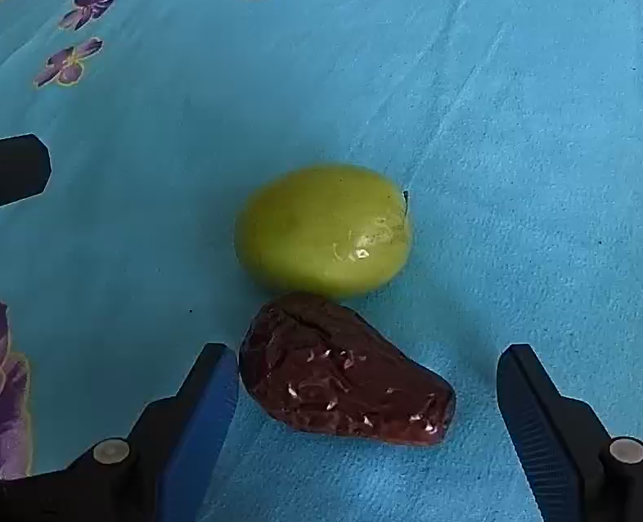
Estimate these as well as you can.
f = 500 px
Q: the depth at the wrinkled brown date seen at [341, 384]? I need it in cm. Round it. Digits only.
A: 11
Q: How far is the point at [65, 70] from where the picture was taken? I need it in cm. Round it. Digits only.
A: 24
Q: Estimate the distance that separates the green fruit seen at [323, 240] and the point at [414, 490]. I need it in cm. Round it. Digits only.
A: 7
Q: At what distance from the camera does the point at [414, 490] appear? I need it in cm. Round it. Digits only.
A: 11
